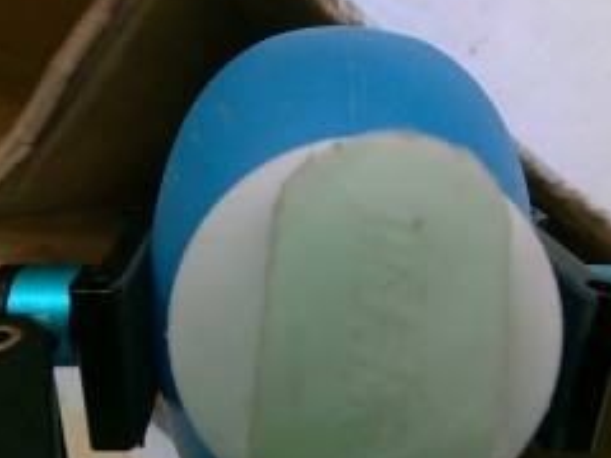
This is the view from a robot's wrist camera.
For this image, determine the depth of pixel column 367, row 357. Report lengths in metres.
Its depth is about 0.064 metres.
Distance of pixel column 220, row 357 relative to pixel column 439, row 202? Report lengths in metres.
0.031 metres or so.
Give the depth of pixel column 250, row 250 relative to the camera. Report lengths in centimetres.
About 6.5 centimetres.
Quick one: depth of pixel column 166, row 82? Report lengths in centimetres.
Its depth is about 16.6 centimetres.
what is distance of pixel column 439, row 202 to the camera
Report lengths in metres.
Close to 0.063 metres.
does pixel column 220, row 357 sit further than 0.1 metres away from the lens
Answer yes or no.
No
